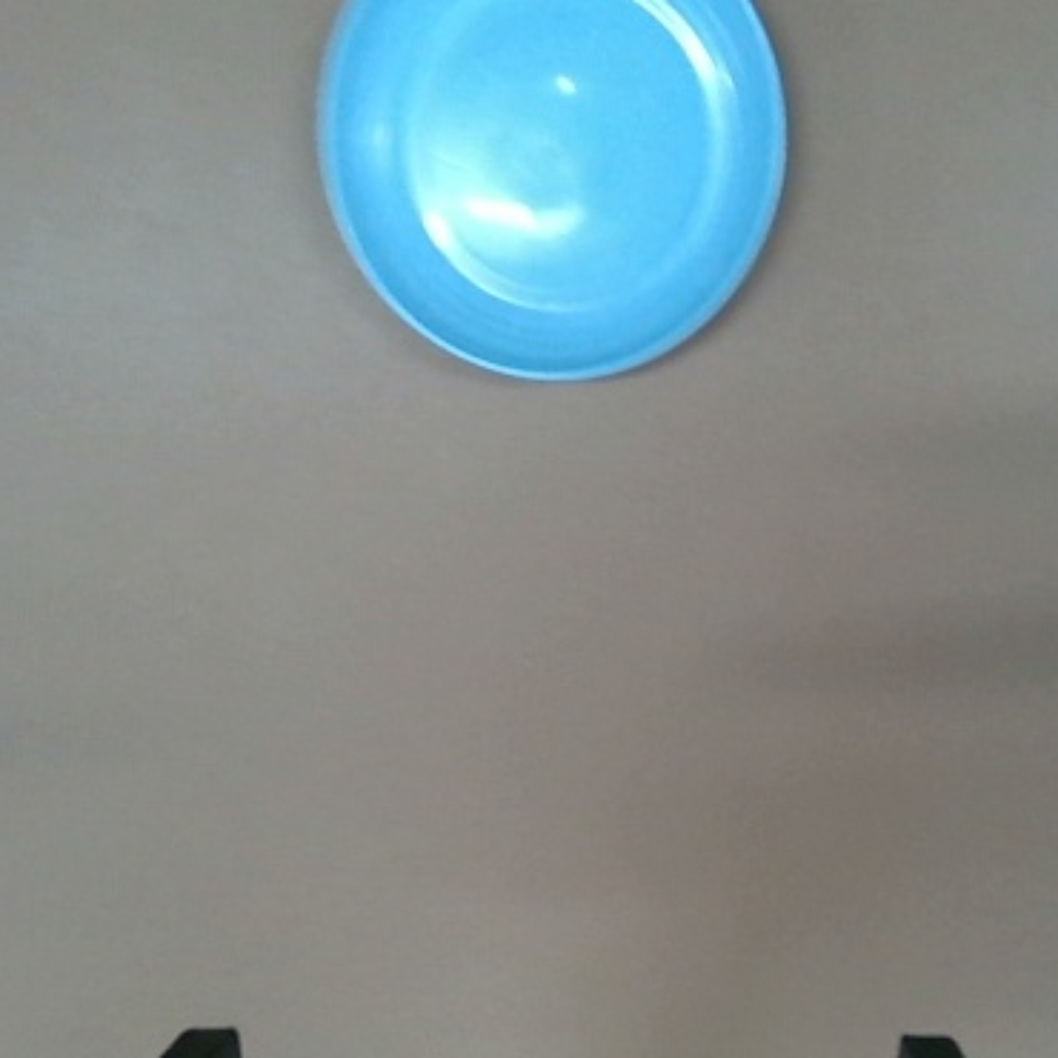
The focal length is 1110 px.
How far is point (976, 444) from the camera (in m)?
0.54
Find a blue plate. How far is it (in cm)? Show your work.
Location: (556, 152)
Edge pixels: (327, 180), (782, 180)
Span in the image = 782 - 327 = 455 px
Physical span: about 19.8 cm
Distance from the camera = focal length * physical span / span in the image = 1110 * 19.8 / 455 = 48.3 cm
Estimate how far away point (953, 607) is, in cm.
55.9
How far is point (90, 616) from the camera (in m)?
0.57
